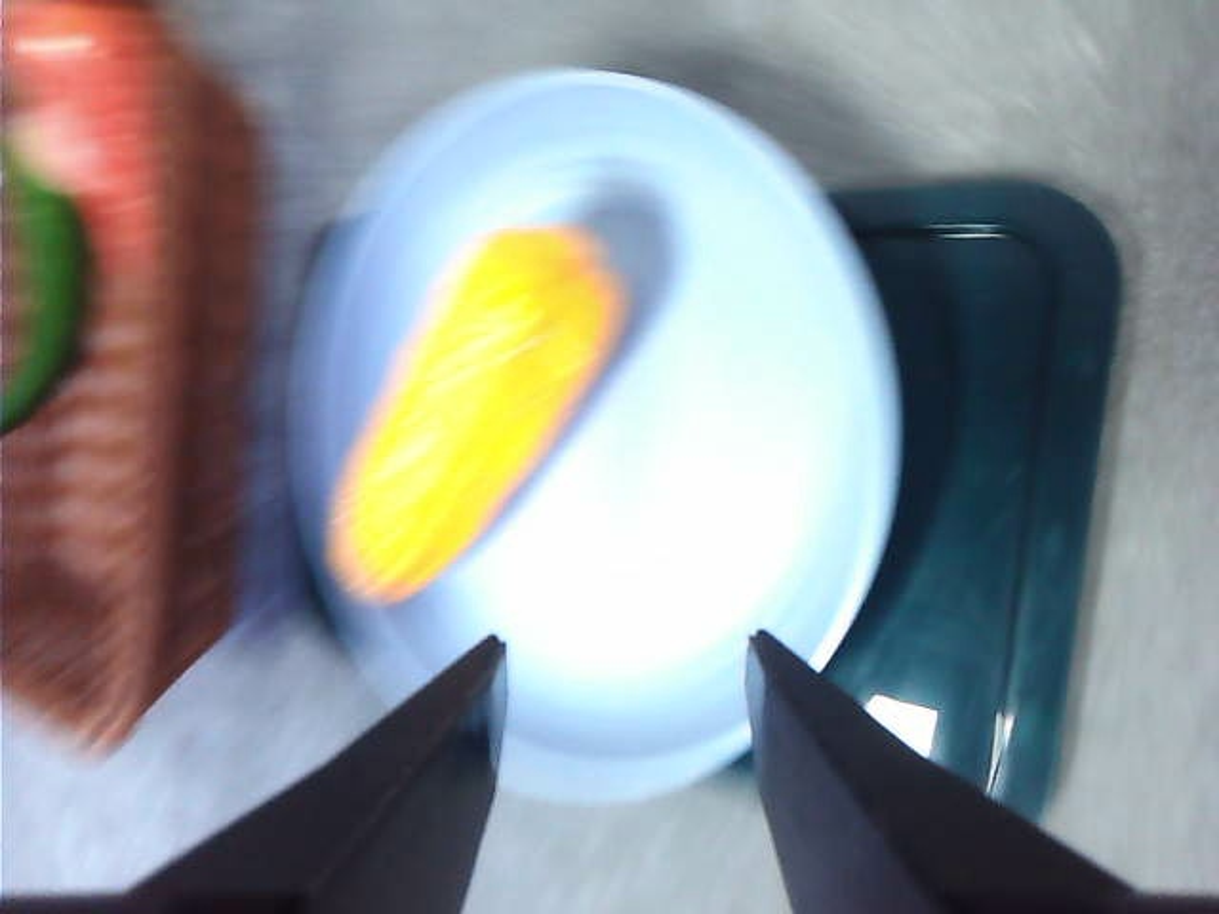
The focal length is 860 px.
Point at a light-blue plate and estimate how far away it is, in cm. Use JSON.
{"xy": [709, 509], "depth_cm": 23.4}
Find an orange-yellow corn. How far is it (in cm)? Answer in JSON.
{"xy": [484, 389], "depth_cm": 22.3}
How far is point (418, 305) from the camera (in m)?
0.279
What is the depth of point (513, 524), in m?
0.272
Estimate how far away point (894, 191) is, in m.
0.203
